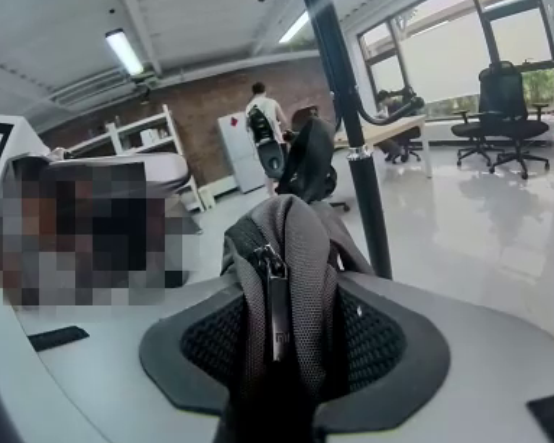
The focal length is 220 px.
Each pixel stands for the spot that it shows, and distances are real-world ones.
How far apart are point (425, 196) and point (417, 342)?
2325 millimetres

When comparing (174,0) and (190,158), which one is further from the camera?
(190,158)

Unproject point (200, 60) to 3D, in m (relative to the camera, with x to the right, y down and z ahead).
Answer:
(-1.526, -2.915, 3.251)

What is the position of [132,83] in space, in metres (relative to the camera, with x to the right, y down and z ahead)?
(-2.491, -2.128, 2.805)

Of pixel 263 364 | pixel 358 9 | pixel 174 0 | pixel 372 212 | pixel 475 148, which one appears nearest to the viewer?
pixel 263 364

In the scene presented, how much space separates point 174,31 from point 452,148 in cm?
445.5

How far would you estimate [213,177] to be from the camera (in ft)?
13.724

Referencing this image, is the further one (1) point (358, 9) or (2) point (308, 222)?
(1) point (358, 9)

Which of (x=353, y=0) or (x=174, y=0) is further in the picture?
(x=353, y=0)

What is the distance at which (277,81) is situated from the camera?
3912mm

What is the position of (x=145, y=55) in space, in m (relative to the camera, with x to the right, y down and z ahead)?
(-1.991, -2.240, 2.311)

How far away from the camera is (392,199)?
6.797ft

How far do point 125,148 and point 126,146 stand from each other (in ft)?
0.116

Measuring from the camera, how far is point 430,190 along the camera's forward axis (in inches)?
76.04

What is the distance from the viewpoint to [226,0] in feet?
5.868

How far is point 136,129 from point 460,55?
5.410 m

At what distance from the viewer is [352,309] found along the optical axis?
0.084 meters

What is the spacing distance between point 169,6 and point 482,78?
3.731m

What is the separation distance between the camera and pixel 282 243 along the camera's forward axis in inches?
4.03

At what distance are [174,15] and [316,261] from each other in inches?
127.22

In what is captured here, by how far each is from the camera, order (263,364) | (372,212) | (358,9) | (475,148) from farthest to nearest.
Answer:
(358,9), (475,148), (372,212), (263,364)

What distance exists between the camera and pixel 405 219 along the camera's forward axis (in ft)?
5.633

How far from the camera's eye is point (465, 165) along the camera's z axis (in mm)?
2019
